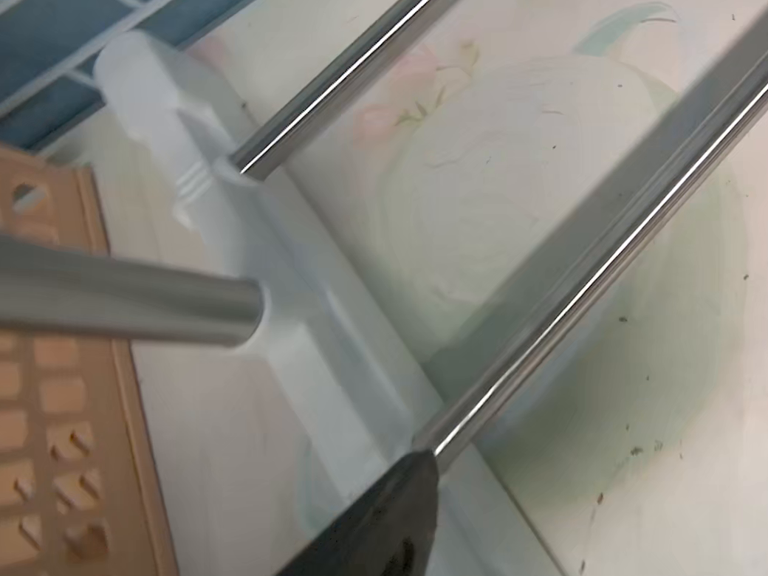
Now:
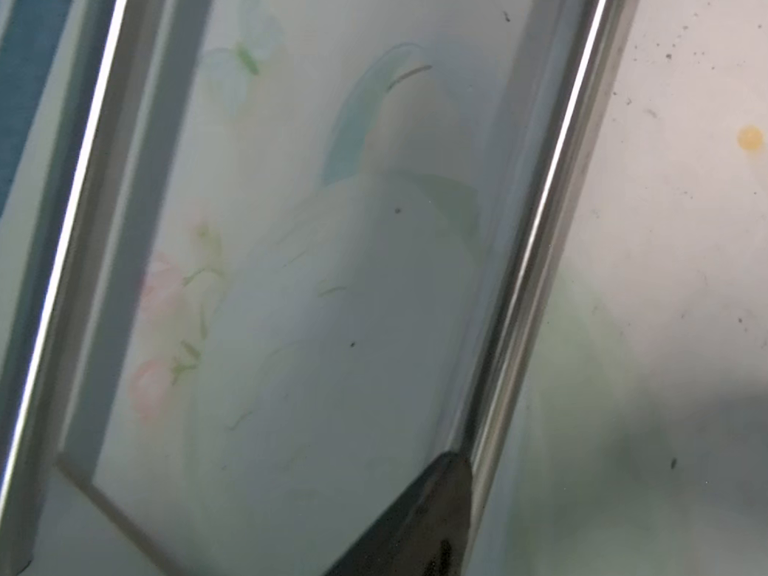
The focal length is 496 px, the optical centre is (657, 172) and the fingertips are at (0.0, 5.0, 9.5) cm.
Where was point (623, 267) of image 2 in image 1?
[754, 166]
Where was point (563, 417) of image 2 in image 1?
[685, 232]
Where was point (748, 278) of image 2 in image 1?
out of view
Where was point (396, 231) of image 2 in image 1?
[614, 96]
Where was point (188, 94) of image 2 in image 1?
out of view
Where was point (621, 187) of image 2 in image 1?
out of view
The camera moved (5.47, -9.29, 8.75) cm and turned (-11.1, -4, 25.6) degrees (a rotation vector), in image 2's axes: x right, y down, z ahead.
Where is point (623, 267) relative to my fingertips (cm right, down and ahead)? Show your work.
Same point in image 1: (754, 166)
Lens distortion: small
Without the rotation = (754, 166) rotated by (11.1, 4, -25.6) degrees = (758, 19)
Disparity in y = 19 − 267 = -248 px
Pixels from centre = 19 − 172 = -153 px
Depth = (focal length × move down − pixels from centre × move ahead) / disparity = (496 × (-9.29) − (-153) × 8.75) / (-248) = (-4607.84 − (-1338.75)) / (-248) = -3269.09 / (-248) = 13.2 cm
Right of the camera = (x − centre x) × depth / focal length = (623 − 657) × 13.2 / 496 = -0.9 cm
Down from the camera = (y − centre y) × depth / focal length = (267 − 172) × 13.2 / 496 = 2.5 cm
From the fingertips = (right, down, depth) − fingertips = (-0.9, 2.5, 13.2) − (0.0, 5.0, 9.5) = (-0.9, -2.5, 3.7) cm
Is that point where the fingertips would close? no
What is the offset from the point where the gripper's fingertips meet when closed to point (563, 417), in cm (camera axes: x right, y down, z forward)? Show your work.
Same point in image 1: (685, 232)
Lens distortion: small
Without the rotation = (685, 232) rotated by (11.1, 4, -25.6) degrees = (721, 113)
Disparity in y = 113 − 417 = -304 px
Pixels from centre = 113 − 172 = -59 px
Depth = (focal length × move down − pixels from centre × move ahead) / disparity = (496 × (-9.29) − (-59) × 8.75) / (-304) = (-4607.84 − (-516.25)) / (-304) = -4091.59 / (-304) = 13.5 cm
Right of the camera ≈ -2.5 cm
Down from the camera ≈ 6.2 cm
From the fingertips = (right, down, depth) − fingertips = (-2.5, 6.2, 13.5) − (0.0, 5.0, 9.5) = (-2.5, 1.2, 4.0) cm
Is that point where the fingertips would close? no
